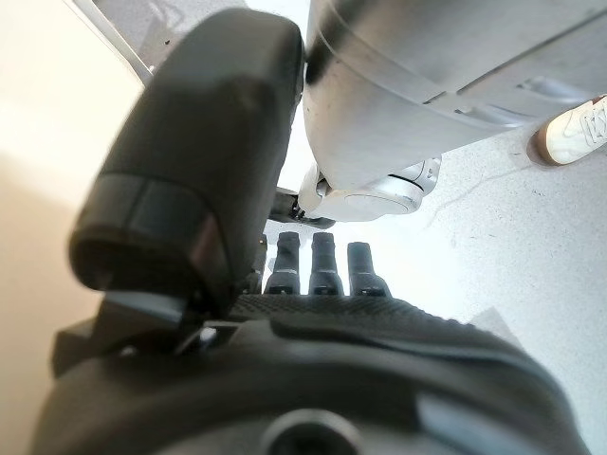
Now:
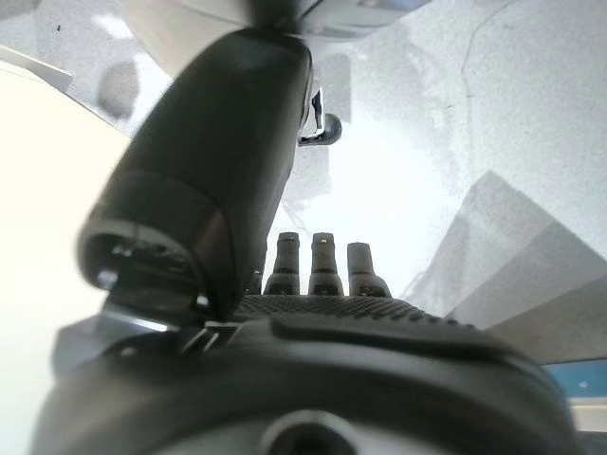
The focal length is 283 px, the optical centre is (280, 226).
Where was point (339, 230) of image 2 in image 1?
hidden
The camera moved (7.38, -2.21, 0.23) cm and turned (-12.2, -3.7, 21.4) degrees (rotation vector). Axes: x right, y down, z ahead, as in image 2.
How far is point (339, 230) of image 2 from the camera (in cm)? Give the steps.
In image 1: hidden, so can't triangulate
Depth by eye ≈ 62.6 cm
